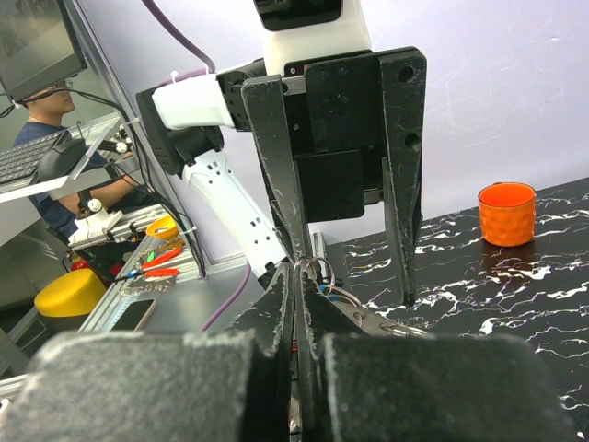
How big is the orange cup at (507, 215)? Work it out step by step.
Physical size ≈ 11.3 cm
Endpoints: (507, 182), (507, 246)
Apparent size = 246 - 182 = 64 px
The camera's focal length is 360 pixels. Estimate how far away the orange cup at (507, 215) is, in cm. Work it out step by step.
Distance = focal length × physical size / apparent size = 360 × 11.3 / 64 = 63.6 cm
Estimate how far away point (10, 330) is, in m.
2.21
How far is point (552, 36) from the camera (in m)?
0.66
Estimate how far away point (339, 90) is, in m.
0.19
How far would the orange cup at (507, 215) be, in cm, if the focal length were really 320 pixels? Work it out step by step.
Distance = focal length × physical size / apparent size = 320 × 11.3 / 64 = 56.5 cm
